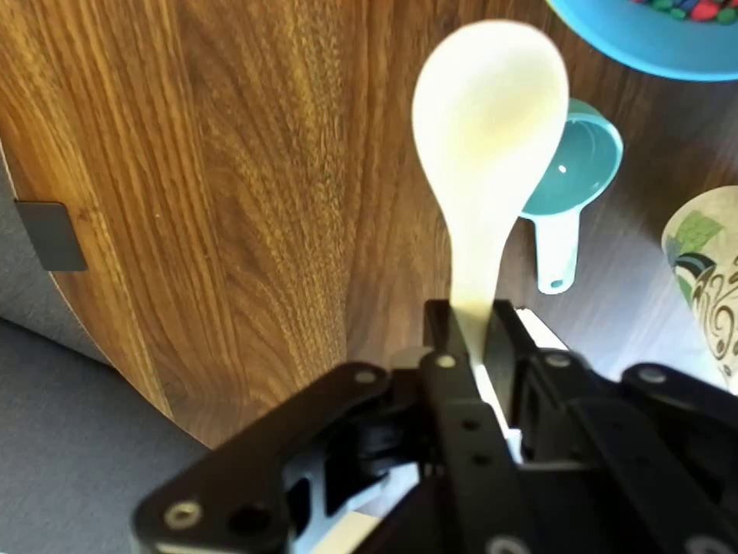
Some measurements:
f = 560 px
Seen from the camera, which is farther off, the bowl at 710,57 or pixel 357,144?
Pixel 357,144.
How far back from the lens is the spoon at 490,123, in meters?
Around 0.142 m.
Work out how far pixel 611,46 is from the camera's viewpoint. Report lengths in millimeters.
Around 198 mm.
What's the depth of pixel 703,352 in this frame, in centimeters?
Around 42.2 cm.
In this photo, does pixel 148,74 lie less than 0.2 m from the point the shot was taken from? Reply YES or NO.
NO.
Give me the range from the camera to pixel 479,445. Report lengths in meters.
Around 0.092 m.
